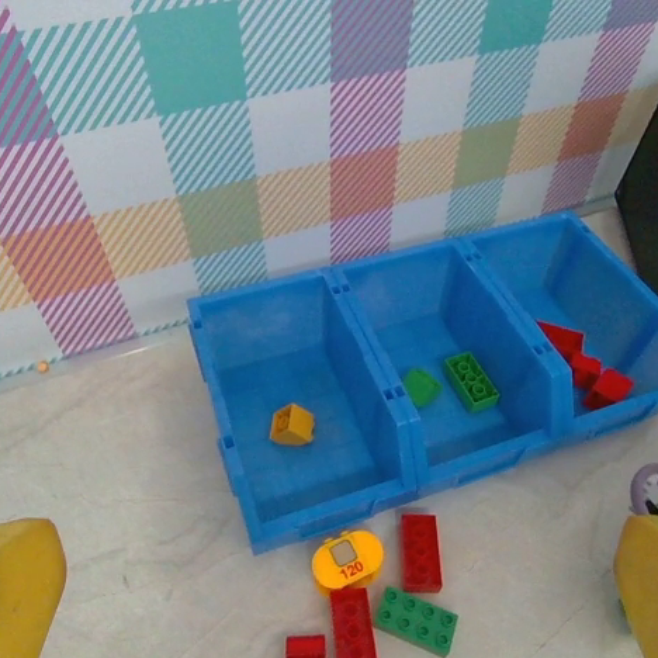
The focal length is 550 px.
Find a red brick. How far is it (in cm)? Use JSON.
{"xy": [421, 551], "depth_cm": 48.7}
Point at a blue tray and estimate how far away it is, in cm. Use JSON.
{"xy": [260, 298], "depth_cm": 57.1}
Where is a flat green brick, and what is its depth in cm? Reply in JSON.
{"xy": [416, 622], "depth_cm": 45.2}
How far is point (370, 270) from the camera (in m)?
0.60
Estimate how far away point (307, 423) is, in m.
0.57
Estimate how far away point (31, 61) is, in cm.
43.9
